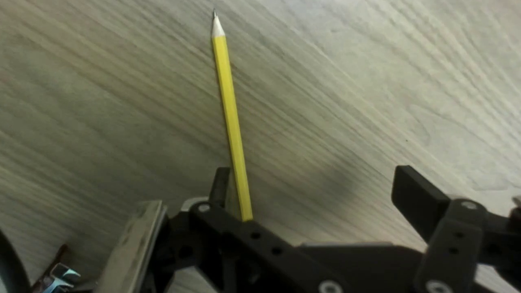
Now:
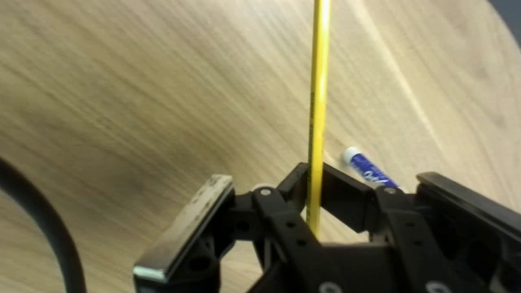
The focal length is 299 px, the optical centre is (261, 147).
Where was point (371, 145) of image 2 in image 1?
out of view
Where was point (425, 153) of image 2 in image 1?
out of view
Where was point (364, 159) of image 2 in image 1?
out of view
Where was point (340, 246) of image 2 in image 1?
on the gripper
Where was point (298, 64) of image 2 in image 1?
out of view
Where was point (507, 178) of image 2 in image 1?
out of view
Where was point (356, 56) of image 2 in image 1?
out of view
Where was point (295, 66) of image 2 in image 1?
out of view
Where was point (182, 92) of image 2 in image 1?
out of view
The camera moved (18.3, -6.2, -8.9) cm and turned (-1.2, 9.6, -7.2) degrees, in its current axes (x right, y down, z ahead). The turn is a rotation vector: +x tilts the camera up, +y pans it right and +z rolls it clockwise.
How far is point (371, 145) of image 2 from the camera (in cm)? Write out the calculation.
Same point in image 1: out of view, so can't triangulate
Depth by eye ≈ 32.7 cm
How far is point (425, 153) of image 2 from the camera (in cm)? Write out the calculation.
Same point in image 1: out of view, so can't triangulate
Depth by eye ≈ 35.0 cm
